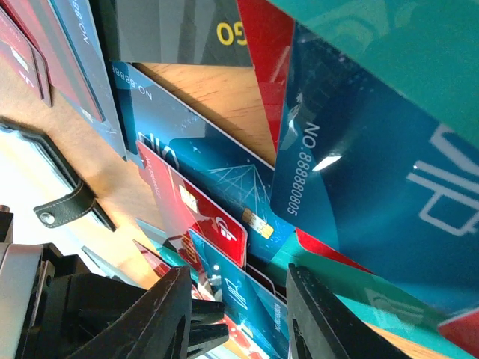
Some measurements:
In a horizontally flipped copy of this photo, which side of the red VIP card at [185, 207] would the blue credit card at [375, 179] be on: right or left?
left
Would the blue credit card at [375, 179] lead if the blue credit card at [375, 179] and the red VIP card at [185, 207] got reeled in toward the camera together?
yes
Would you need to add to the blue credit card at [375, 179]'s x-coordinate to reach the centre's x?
no
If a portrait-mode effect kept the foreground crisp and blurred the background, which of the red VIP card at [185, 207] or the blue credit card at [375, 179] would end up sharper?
the blue credit card
